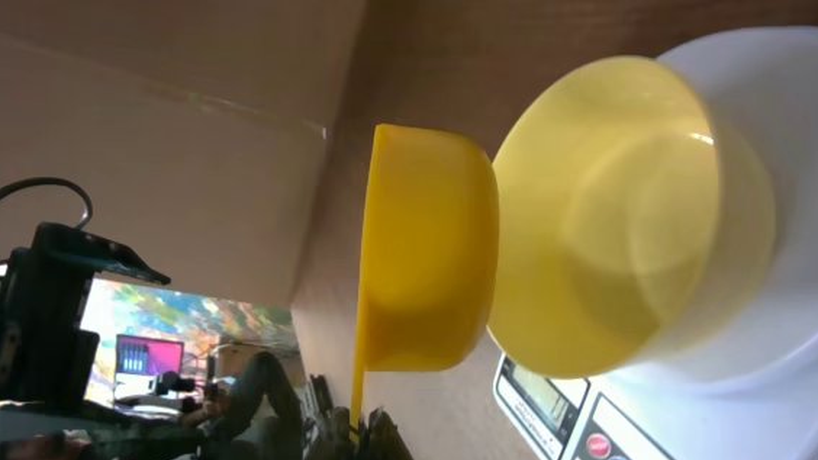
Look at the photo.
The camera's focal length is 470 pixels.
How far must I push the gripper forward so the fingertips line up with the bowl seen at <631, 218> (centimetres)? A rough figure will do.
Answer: Approximately 12cm.
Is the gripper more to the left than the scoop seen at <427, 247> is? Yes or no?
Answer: yes
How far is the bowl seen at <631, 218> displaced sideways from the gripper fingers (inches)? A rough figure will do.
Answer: About 4in to the right.
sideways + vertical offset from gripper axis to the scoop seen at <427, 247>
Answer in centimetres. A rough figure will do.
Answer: Shift 1cm to the right and 3cm up.
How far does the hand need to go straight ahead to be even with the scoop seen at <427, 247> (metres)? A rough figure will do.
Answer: Approx. 0.02m.
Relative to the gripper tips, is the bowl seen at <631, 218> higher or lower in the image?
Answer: In the image, the bowl seen at <631, 218> appears higher than the gripper tips.
